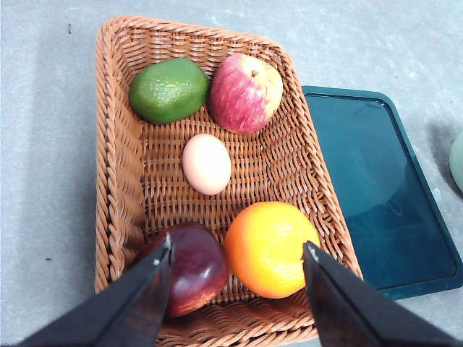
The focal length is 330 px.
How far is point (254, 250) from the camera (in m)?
0.248
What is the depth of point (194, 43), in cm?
34.3
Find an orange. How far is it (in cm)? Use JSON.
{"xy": [271, 250], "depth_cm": 24.7}
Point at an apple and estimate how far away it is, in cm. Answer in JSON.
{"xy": [246, 92], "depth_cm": 30.3}
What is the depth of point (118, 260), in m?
0.215
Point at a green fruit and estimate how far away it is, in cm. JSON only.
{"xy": [169, 89], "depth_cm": 29.4}
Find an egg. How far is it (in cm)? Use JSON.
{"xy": [207, 164], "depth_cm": 29.0}
